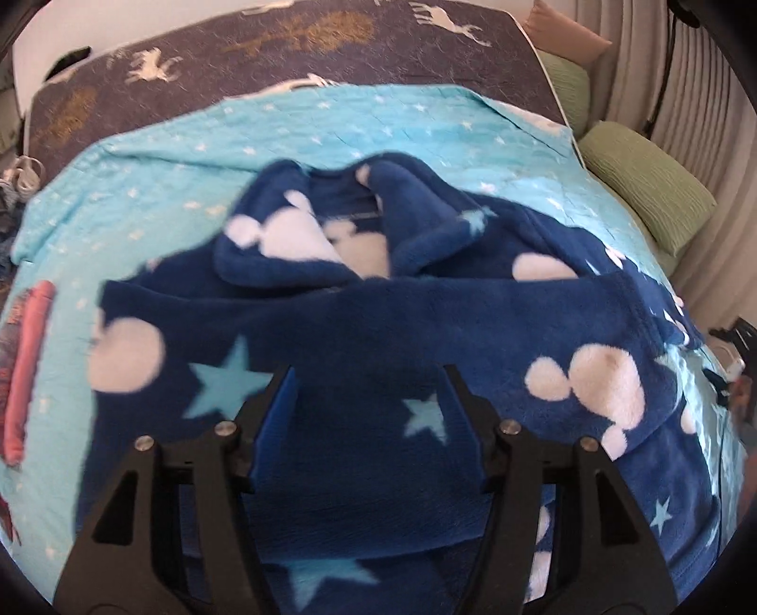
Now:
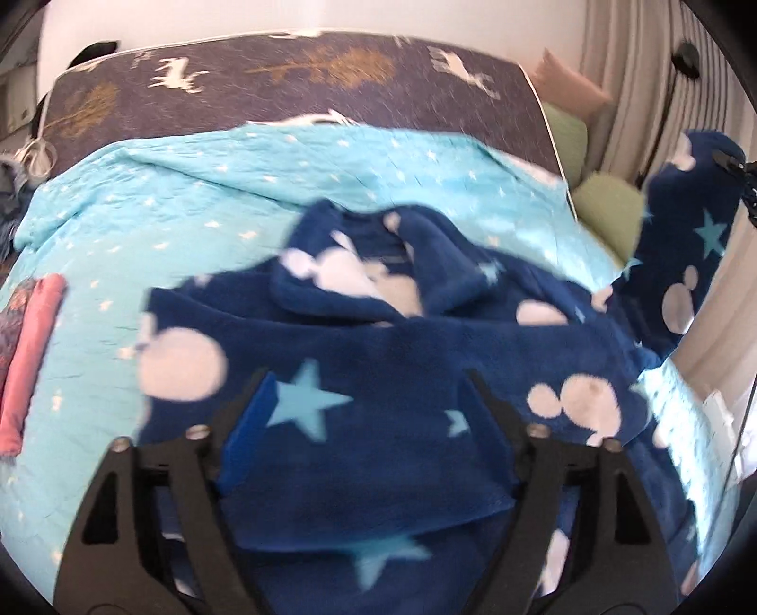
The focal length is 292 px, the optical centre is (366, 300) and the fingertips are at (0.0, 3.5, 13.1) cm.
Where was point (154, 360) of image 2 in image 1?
[101, 354]
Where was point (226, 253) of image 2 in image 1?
[191, 232]
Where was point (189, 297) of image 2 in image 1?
[138, 284]
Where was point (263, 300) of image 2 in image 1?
[209, 276]
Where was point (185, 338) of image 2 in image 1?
[129, 328]
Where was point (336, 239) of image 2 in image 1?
[290, 199]
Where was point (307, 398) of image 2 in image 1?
[236, 383]
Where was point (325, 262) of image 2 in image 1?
[272, 226]
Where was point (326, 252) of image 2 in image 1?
[275, 215]
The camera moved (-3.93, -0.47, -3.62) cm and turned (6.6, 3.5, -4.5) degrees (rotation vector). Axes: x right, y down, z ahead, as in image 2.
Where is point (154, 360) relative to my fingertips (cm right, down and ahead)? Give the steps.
Same point in image 1: (101, 354)
Lens distortion: too large to triangulate
Depth: about 14.3 cm
Right of the camera: about -13.2 cm
Down from the camera: about 3.7 cm
Offset = (right, down, depth) - fingertips = (-13.2, 3.7, 14.3) - (0.0, 3.5, 13.1) = (-13.2, 0.2, 1.2) cm
Between the fingers? no
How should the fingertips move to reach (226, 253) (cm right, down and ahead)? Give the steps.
Same point in image 1: (191, 232)
Lens distortion: too large to triangulate
Depth: about 28.3 cm
Right of the camera: about -15.0 cm
Down from the camera: about -5.0 cm
Offset = (right, down, depth) - fingertips = (-15.0, -5.0, 28.3) - (0.0, 3.5, 13.1) = (-15.0, -8.5, 15.2) cm
Between the fingers? no
